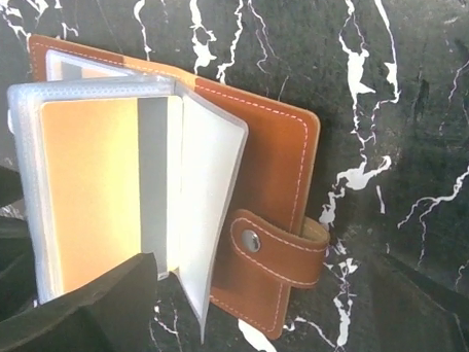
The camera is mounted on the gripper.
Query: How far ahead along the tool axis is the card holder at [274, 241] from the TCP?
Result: ~1.3 cm.
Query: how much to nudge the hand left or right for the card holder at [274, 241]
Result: Right by 1.1 cm.
